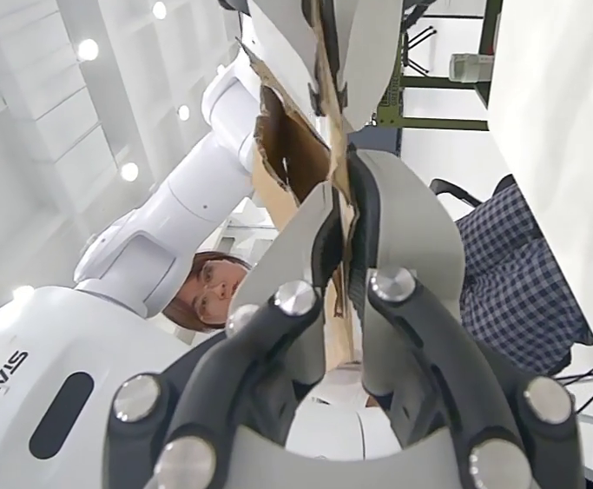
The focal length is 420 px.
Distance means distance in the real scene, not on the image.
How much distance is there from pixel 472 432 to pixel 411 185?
0.061 metres

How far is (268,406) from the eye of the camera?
3.21 inches

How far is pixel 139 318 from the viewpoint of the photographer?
19.12 inches

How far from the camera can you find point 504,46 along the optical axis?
1.630 ft

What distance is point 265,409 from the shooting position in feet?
0.264

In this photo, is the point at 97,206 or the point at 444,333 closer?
the point at 444,333

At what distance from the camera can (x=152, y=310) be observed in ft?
1.940

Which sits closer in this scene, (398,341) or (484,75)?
(398,341)

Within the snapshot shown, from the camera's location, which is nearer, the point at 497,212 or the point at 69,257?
the point at 497,212

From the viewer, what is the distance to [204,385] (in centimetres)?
7.4

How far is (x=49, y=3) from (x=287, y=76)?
5.029m

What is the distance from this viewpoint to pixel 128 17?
4.641 m

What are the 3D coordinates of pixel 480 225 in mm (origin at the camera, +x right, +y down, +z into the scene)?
(402, -39, 859)

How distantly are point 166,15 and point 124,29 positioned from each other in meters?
0.762

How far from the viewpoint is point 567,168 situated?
353 mm

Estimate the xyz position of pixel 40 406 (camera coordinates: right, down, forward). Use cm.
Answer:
(-20.2, 12.8, 37.3)

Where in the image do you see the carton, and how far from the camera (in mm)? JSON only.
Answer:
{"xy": [282, 152], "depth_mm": 162}
